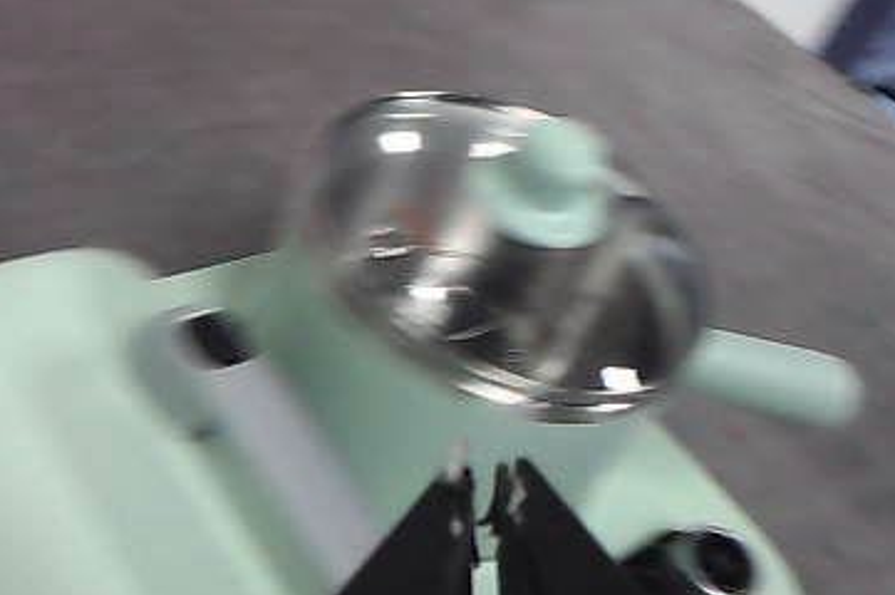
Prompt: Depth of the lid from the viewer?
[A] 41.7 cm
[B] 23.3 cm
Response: A

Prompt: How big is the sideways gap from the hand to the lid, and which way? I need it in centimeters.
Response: 0.5 cm to the left

